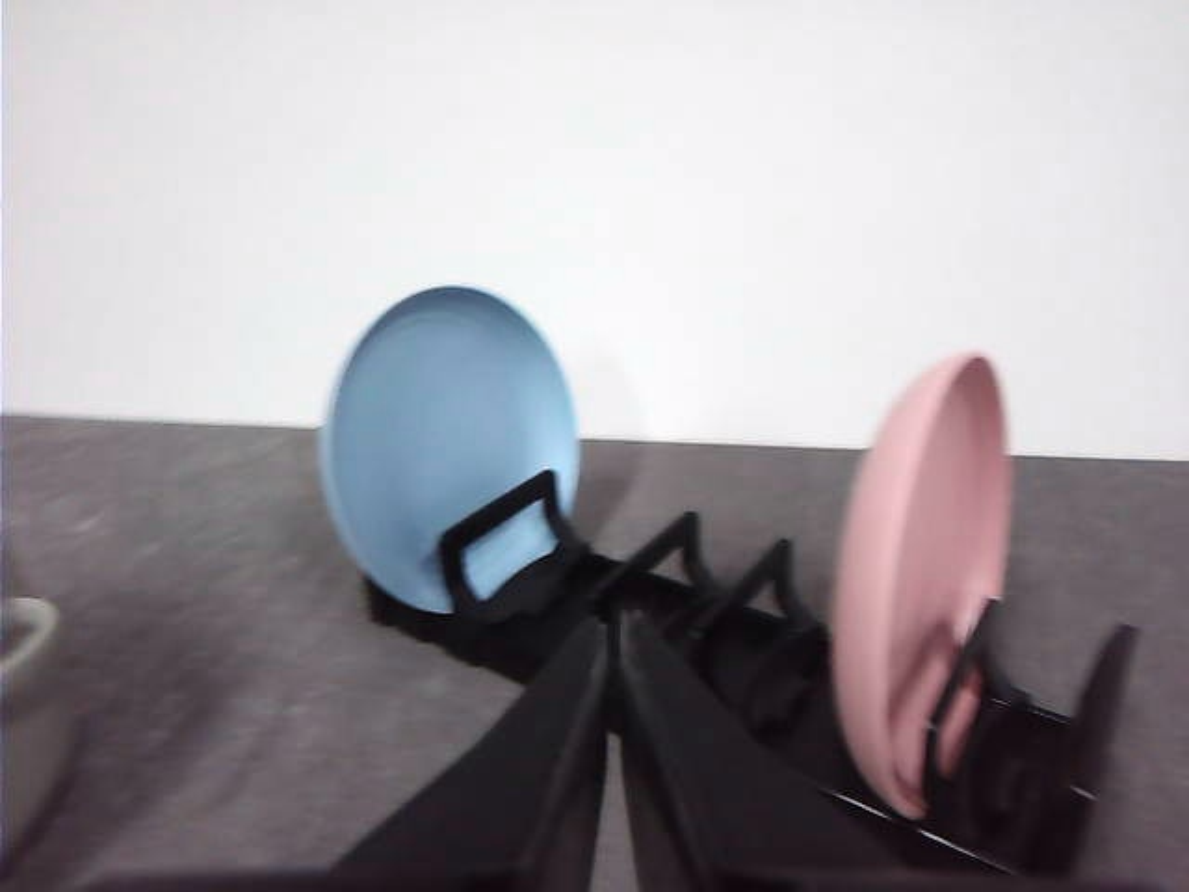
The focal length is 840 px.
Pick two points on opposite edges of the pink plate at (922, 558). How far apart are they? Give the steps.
Physical size ≈ 17.5 cm
Opposite edges: (876, 791), (963, 355)
Apparent size = √((963 - 876)² + (791 - 355)²) = 445 px
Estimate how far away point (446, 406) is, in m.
0.53
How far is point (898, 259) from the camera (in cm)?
67.9
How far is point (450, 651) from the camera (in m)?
0.51
